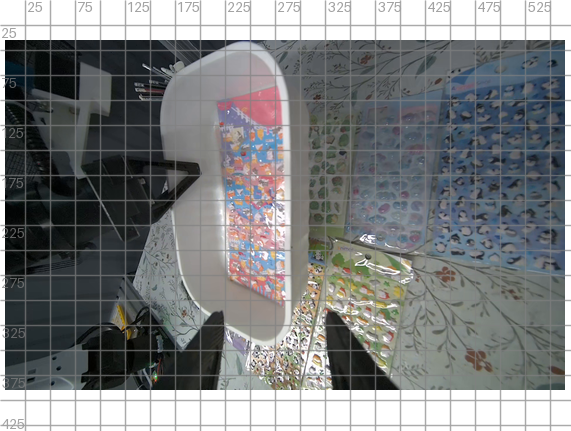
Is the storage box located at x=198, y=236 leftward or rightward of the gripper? Left.
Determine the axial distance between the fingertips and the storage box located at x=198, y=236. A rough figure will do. Approximately 0.15 meters.
